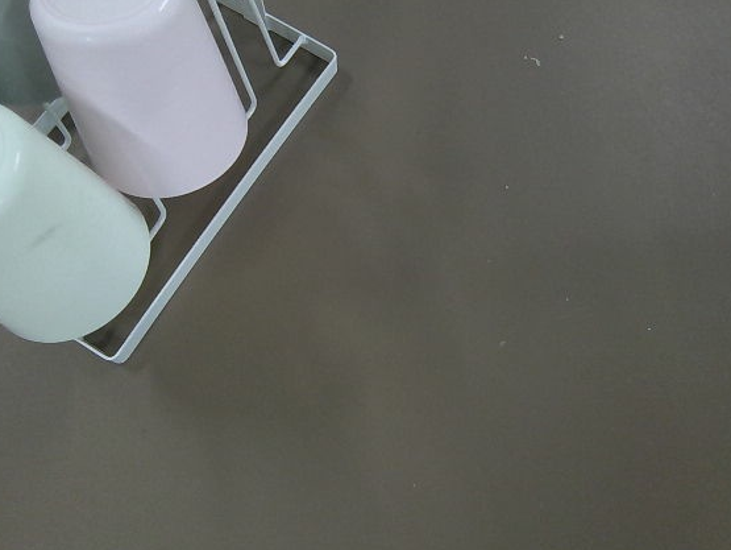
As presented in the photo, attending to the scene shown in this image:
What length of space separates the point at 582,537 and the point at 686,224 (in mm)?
188

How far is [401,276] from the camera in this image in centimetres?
35.2

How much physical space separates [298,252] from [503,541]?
0.622 feet

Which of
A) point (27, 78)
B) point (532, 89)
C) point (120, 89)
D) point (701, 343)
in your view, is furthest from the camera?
point (532, 89)

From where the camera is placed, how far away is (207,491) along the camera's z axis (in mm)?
319

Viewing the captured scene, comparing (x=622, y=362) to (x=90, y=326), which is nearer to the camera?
(x=90, y=326)

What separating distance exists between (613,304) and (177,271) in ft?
0.809

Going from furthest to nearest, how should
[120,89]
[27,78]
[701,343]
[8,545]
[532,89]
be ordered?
[532,89]
[701,343]
[8,545]
[27,78]
[120,89]

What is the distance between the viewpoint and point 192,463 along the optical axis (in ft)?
1.058

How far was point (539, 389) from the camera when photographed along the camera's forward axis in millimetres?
335

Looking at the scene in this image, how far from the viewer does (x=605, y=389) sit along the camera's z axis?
0.336 metres

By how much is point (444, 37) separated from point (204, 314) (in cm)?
23.2

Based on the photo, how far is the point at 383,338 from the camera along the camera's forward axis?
342 millimetres

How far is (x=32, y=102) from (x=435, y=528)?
29.0 centimetres

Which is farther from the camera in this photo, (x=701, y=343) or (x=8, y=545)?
(x=701, y=343)

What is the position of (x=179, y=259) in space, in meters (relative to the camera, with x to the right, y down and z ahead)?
(-0.107, -0.009, 0.353)

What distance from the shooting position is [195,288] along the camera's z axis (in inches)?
13.73

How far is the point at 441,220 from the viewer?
36.2 cm

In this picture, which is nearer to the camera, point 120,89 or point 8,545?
point 120,89

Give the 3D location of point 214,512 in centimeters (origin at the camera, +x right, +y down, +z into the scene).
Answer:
(-7.8, 12.2, 31.6)

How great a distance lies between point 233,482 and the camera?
0.320 metres

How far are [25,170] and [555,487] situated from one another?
0.283 m

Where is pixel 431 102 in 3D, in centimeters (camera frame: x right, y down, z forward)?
(4.1, -10.8, 38.4)
